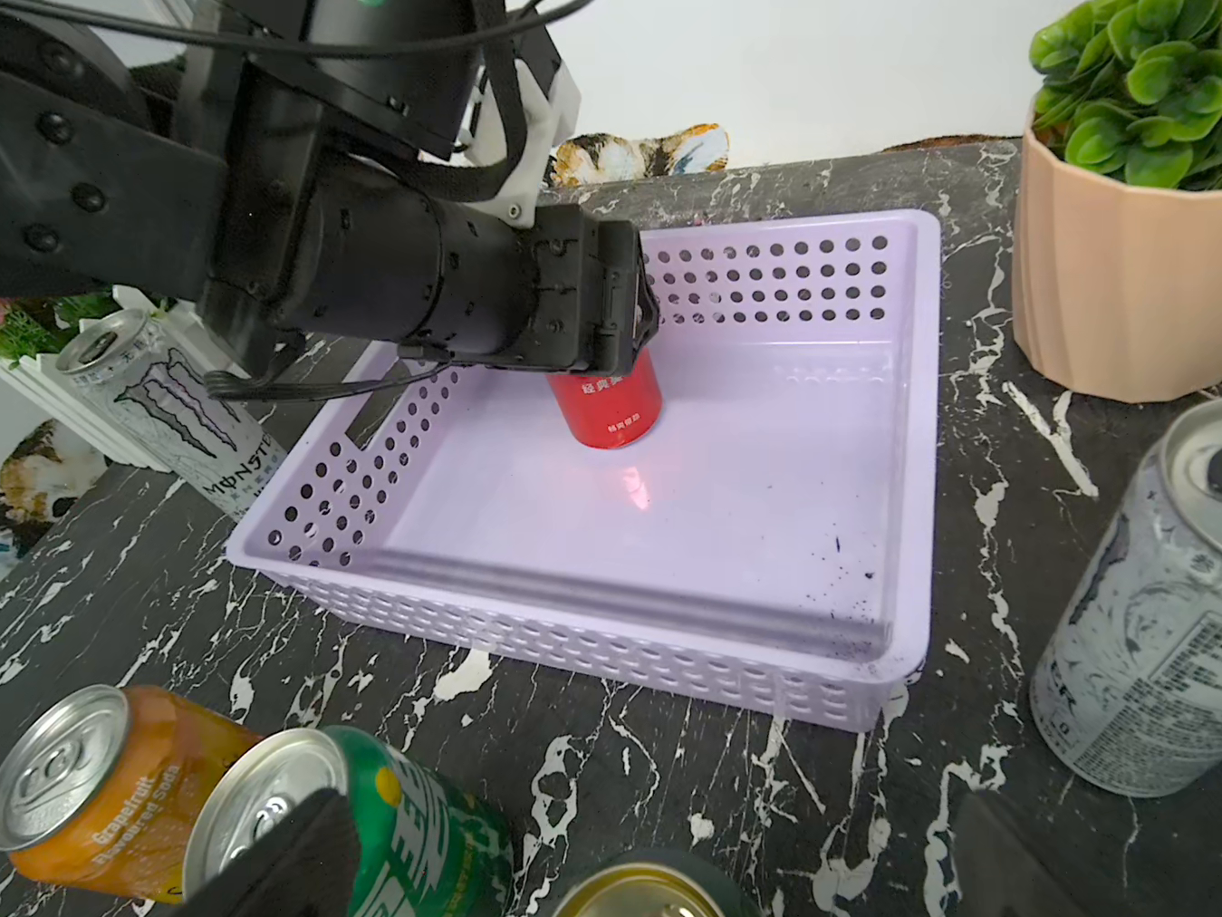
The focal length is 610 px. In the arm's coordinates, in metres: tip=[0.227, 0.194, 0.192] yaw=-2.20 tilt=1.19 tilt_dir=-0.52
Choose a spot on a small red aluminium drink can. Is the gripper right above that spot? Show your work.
Small red aluminium drink can: at (607, 410)
Going straight down, the gripper lands at: (738, 900)
Gap right in the picture: about -0.071 m
Gap up in the picture: about 0.247 m
Picture right, in the arm's axes = (cos(yaw), sin(yaw)) = (cos(-2.20), sin(-2.20)) = (-0.589, -0.808)
Picture up, in the arm's axes = (-sin(yaw), cos(yaw)) = (0.808, -0.589)
Move = gap right * picture right + gap up * picture up = -0.071 * (-0.589, -0.808) + 0.247 * (0.808, -0.589) = (0.241, -0.088) m
New position = tip + move = (0.227, 0.194) + (0.241, -0.088) = (0.468, 0.106) m
Distance to move = sqrt(0.241^2 + (-0.088)^2) = 0.257 m
Lined up (within 0.02 m)? 0.257 >= 0.02, so no
